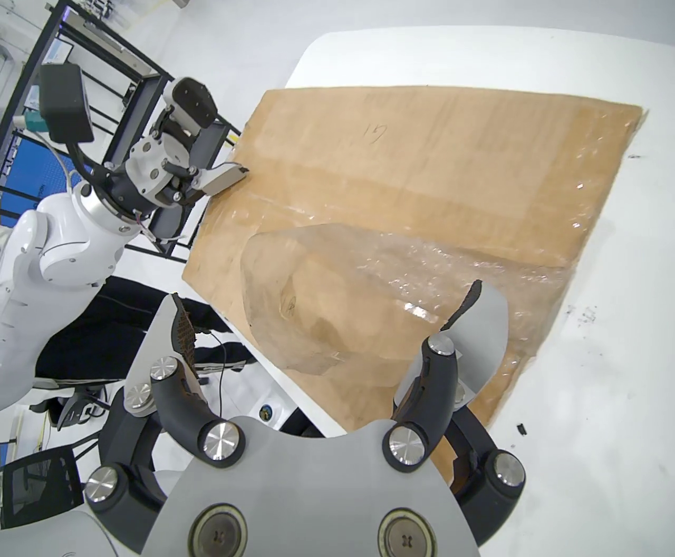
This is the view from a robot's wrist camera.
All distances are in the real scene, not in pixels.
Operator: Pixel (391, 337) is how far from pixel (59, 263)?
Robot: Just about 0.374 m.
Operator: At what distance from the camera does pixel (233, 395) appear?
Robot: Pixel (233, 395) sits about 1.340 m away.
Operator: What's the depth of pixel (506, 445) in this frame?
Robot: Pixel (506, 445) sits about 0.229 m away.
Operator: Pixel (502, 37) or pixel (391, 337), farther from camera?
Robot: Pixel (502, 37) is further away.
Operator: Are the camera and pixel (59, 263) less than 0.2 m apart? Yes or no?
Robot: no
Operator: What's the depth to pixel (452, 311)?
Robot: 0.140 m, roughly.
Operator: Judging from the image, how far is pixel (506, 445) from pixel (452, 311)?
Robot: Somewhere around 0.201 m.
